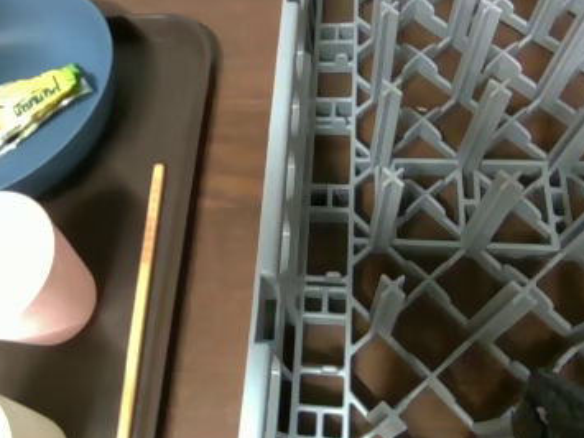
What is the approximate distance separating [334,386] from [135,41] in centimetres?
30.6

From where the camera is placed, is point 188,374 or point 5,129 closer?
point 188,374

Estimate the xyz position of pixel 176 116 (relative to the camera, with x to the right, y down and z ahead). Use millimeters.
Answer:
(-86, -76, 390)

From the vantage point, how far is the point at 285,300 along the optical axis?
10.32 inches

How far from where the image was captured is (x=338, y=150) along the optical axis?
0.360 meters

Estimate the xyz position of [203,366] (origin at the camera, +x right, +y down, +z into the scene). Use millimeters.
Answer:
(-53, 88, 314)

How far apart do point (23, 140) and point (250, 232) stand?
0.187m

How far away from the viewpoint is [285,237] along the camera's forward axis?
0.857ft

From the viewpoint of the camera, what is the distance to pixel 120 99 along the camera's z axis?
1.313 feet

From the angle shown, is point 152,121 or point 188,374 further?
point 152,121

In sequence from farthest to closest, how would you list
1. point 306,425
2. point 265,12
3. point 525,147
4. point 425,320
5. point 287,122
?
point 265,12, point 525,147, point 425,320, point 306,425, point 287,122

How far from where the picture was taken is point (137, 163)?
0.375 meters

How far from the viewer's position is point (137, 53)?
418 mm

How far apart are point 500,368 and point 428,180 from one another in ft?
0.387

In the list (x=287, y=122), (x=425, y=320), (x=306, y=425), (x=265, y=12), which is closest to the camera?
(x=287, y=122)

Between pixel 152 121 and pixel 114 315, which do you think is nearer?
pixel 114 315

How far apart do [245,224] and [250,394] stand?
0.511ft

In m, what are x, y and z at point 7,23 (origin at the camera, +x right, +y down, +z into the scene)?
(-0.227, -0.156, 0.407)

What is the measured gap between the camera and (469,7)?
37.3cm

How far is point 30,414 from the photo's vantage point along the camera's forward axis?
0.266m

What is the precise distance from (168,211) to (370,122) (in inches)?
5.84

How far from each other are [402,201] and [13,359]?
262 mm

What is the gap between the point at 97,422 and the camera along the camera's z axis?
0.303 meters
